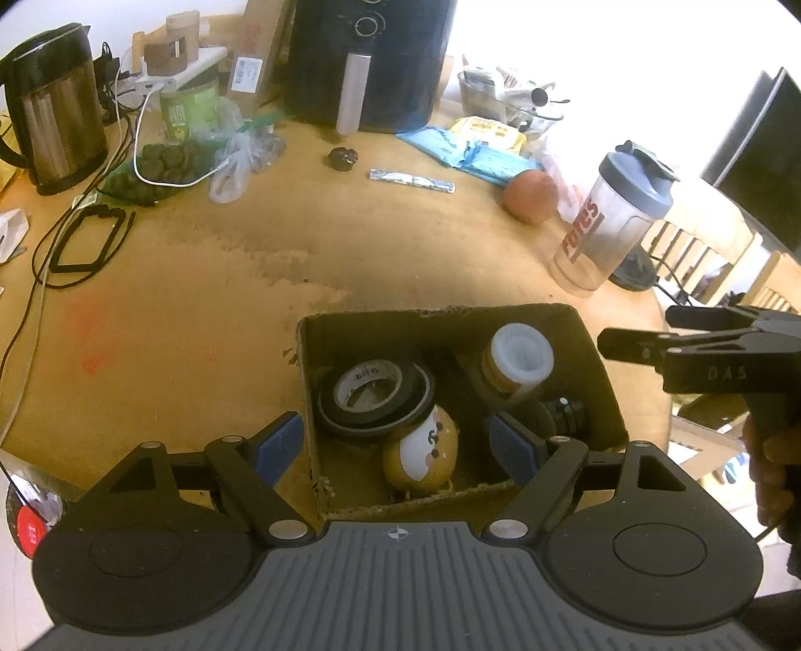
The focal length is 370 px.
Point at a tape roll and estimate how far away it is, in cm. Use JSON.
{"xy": [410, 401], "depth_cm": 25.0}
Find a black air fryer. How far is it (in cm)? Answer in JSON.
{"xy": [365, 62], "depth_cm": 40.3}
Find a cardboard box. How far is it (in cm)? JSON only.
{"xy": [351, 486], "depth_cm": 25.7}
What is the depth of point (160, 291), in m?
0.317
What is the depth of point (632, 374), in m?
0.378
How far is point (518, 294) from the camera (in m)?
0.407
